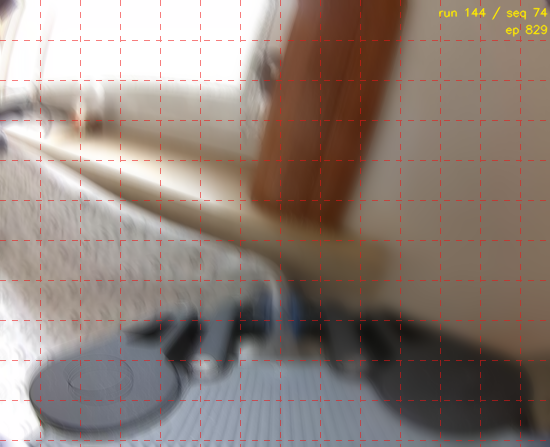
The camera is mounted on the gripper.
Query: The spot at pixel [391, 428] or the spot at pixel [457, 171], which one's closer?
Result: spot at pixel [391, 428]
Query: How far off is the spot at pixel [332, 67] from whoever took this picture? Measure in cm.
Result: 15
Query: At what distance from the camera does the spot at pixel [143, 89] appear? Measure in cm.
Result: 30
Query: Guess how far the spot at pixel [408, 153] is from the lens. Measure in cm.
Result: 16
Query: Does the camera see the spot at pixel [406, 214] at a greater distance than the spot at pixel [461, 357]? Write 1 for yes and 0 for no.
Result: 1
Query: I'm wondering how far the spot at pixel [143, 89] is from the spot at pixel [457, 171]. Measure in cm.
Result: 40
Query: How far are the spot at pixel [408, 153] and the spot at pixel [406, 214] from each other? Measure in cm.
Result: 5
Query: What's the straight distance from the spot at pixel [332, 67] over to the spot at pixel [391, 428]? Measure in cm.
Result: 19
